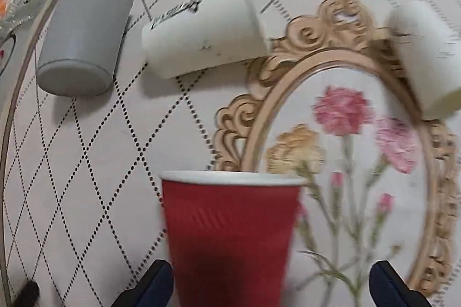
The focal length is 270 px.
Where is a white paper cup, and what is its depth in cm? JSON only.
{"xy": [204, 29], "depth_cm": 15.1}
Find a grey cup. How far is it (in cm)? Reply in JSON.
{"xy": [84, 36], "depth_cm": 14.8}
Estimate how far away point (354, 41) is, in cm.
20.4
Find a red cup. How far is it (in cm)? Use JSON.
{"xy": [230, 260], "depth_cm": 12.6}
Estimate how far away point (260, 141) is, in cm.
20.3
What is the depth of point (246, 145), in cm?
20.3
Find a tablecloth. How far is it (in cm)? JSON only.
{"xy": [101, 139], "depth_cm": 20.9}
